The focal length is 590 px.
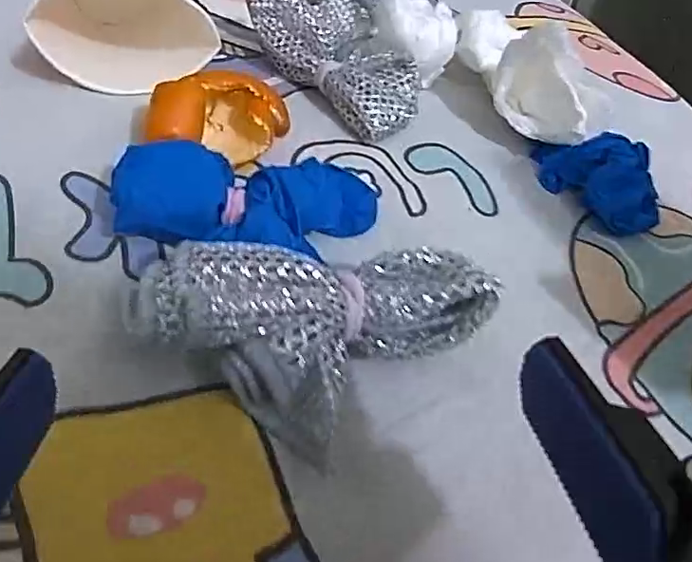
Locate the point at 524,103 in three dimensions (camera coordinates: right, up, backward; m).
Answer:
(0.089, 0.084, -0.267)

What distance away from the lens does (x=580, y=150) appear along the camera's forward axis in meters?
0.264

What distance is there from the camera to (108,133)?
22.4cm

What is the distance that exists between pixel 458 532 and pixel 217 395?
7.9 centimetres

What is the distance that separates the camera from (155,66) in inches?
9.62

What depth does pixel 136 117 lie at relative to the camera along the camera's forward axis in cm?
23.5

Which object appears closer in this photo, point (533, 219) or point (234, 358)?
point (234, 358)

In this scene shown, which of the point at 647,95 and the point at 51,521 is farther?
the point at 647,95

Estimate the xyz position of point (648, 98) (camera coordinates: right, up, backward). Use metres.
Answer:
(0.240, 0.132, -0.396)

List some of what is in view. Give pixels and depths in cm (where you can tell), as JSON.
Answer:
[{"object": "tipped paper cup", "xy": [122, 32], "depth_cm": 22.9}, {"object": "silver mesh scrubber", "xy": [298, 312]}, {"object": "crumpled blue glove", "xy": [232, 198], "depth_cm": 18.5}, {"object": "orange peel", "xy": [217, 113], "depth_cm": 22.0}]

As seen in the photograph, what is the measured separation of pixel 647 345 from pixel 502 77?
14.6 cm

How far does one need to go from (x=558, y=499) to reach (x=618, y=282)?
0.113 meters

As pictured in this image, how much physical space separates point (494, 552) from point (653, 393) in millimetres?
97

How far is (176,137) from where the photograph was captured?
0.199 metres

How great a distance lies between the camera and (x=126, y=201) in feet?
0.577

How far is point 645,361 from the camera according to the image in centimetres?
21.1

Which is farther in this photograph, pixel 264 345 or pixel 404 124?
pixel 404 124

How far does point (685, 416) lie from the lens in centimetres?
19.7
